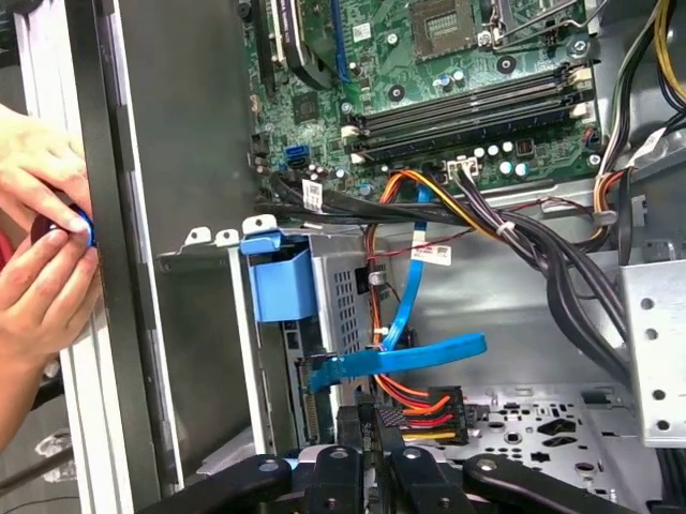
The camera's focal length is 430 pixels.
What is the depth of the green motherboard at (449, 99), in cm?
30.7
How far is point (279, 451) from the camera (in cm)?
20.1
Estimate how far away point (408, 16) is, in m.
0.303
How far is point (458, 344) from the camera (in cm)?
17.2
